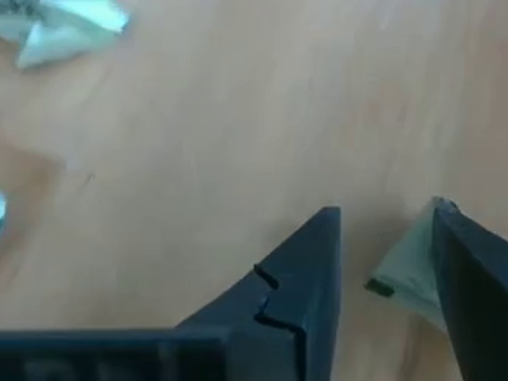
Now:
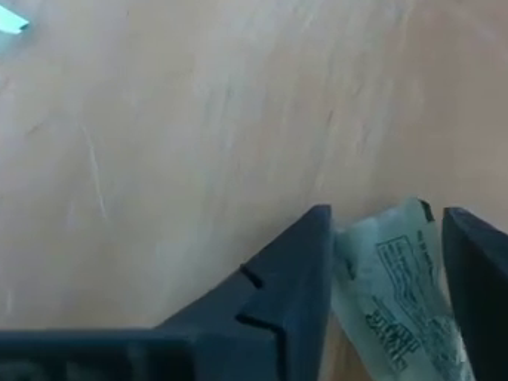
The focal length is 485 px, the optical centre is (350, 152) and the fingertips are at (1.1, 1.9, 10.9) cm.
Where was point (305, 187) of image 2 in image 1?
[378, 184]
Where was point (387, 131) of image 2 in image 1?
[456, 132]
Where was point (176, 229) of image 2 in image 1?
[263, 219]
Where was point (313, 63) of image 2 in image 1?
[387, 65]
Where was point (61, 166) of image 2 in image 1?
[156, 156]
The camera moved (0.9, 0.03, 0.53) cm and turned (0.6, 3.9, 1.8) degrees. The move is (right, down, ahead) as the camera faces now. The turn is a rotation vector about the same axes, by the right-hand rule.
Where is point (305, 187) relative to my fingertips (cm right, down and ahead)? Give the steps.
Same point in image 1: (378, 184)
Lens distortion: small
Corrected for the turn = (378, 184) rotated by (-0.6, -3.9, -1.8) degrees = (346, 189)
Parallax in x = 346 − 305 = 41 px
Pixels from centre = 346 − 350 = -4 px
Depth = (focal length × move right − pixels from centre × move ahead) ÷ parallax = (485 × 0.9 − (-4) × 0.53) ÷ 41 = (436.5 − (-2.12)) ÷ 41 = 438.62 ÷ 41 = 10.7 cm
Right of the camera = (x − centre x) × depth ÷ focal length = (305 − 350) × 10.7 ÷ 485 = -1.0 cm
Down from the camera = (y − centre y) × depth ÷ focal length = (187 − 152) × 10.7 ÷ 485 = 0.8 cm
Offset = (right, down, depth) − fingertips = (-1.0, 0.8, 10.7) − (1.1, 1.9, 10.9) = (-2.1, -1.1, -0.2) cm
Would the fingertips close on that exact spot? maybe
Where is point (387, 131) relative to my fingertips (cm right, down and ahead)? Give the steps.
Same point in image 1: (456, 132)
Lens distortion: small
Corrected for the turn = (456, 132) rotated by (-0.6, -3.9, -1.8) degrees = (421, 135)
Parallax in x = 421 − 387 = 34 px
Pixels from centre = 421 − 350 = 71 px
Depth = (focal length × move right − pixels from centre × move ahead) ÷ parallax = (485 × 0.9 − 71 × 0.53) ÷ 34 = (436.5 − 37.63) ÷ 34 = 398.87 ÷ 34 = 11.7 cm
Right of the camera = (x − centre x) × depth ÷ focal length = (387 − 350) × 11.7 ÷ 485 = 0.9 cm
Down from the camera = (y − centre y) × depth ÷ focal length = (131 − 152) × 11.7 ÷ 485 = -0.5 cm
Offset = (right, down, depth) − fingertips = (0.9, -0.5, 11.7) − (1.1, 1.9, 10.9) = (-0.2, -2.4, 0.8) cm
Would the fingertips close on that exact spot? no
